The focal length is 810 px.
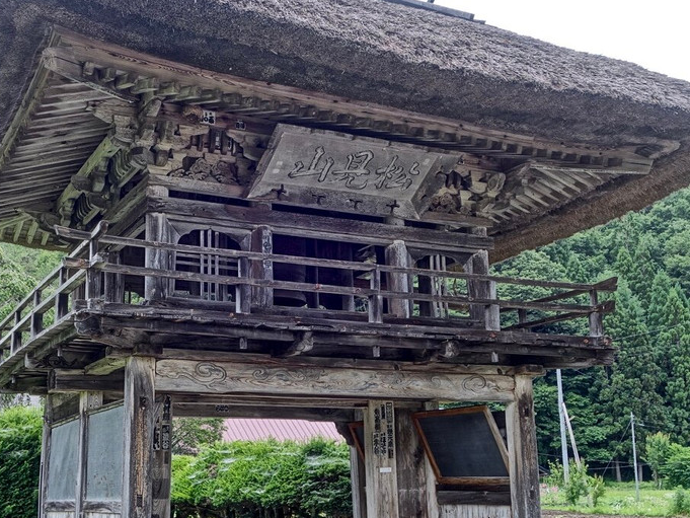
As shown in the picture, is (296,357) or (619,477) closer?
(296,357)

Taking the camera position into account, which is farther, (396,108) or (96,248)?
(396,108)

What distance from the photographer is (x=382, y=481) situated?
1093 centimetres

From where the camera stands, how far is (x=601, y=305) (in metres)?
10.0

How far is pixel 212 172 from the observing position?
9394mm

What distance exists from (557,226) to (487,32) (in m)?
3.33

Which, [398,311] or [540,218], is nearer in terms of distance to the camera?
[398,311]

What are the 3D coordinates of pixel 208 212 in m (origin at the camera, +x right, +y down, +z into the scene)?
(-1.57, -0.53, 9.27)

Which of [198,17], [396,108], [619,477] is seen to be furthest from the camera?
[619,477]

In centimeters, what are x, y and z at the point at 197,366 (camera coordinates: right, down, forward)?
(-155, 113, 841)

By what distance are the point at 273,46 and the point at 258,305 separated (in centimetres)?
277

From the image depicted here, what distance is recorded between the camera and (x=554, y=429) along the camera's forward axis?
57010 millimetres

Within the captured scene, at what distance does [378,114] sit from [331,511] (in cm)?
765

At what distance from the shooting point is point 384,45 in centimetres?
865

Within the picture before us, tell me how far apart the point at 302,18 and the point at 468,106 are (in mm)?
2194

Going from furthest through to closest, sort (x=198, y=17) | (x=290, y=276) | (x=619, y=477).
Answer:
(x=619, y=477)
(x=290, y=276)
(x=198, y=17)

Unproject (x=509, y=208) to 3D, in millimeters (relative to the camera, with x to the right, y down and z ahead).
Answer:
(2395, -735, 12228)

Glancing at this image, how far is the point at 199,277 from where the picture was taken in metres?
7.89

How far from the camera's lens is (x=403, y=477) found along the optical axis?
11153 millimetres

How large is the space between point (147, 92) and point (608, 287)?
592 centimetres

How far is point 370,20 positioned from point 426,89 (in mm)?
1078

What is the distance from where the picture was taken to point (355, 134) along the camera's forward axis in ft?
31.6

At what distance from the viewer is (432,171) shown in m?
10.3
